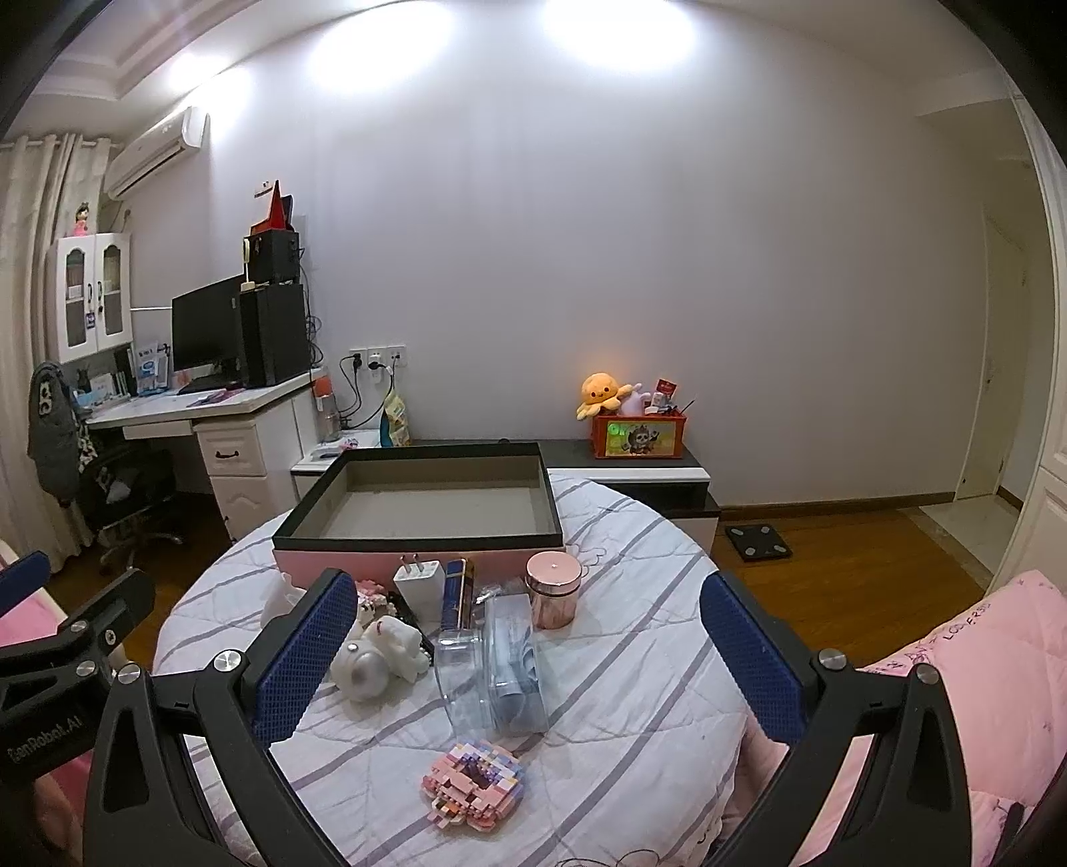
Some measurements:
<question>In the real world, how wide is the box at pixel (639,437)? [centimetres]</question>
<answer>15.2</answer>
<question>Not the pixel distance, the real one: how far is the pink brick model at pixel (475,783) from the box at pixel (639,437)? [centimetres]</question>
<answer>133.7</answer>
